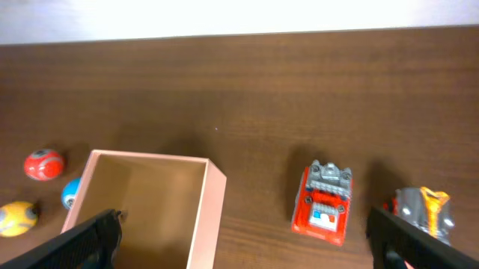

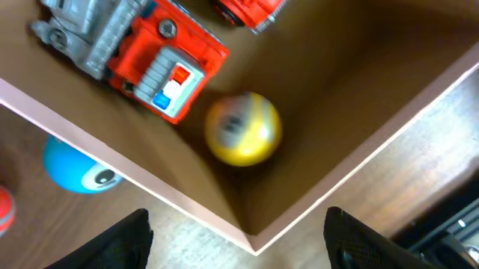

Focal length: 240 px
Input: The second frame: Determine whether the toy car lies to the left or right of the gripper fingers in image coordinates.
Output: Left
